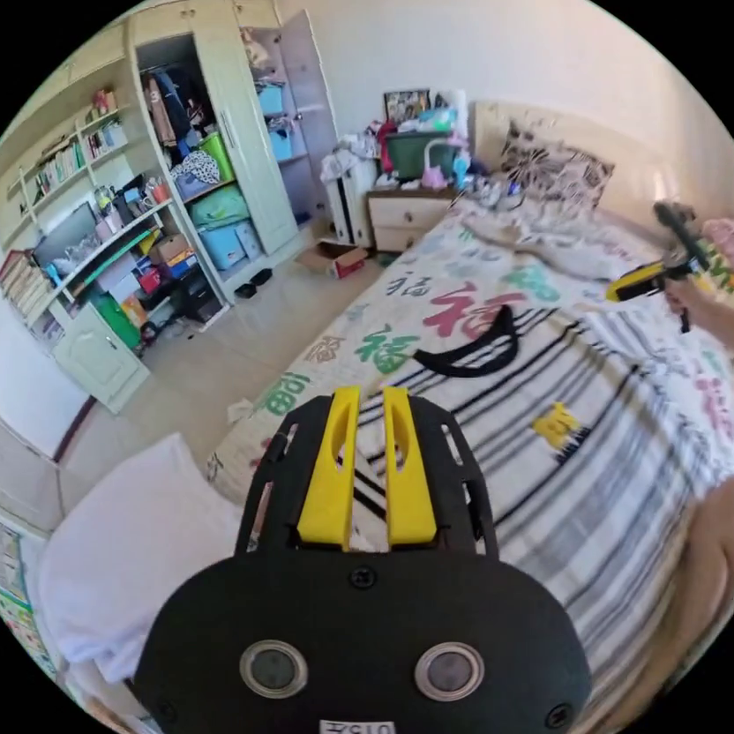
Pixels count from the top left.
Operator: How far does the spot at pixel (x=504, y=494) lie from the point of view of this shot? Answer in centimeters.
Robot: Roughly 22.8 cm.
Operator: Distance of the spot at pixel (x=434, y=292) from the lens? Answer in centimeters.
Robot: Roughly 50.6 cm.
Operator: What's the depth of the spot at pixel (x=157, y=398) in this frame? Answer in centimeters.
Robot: Roughly 110.3 cm.
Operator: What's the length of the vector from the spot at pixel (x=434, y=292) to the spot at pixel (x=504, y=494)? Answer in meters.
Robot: Roughly 0.410 m.
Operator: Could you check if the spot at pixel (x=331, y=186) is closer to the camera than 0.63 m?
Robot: Nope.
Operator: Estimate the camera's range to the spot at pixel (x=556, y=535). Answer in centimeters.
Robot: Roughly 18.1 cm.
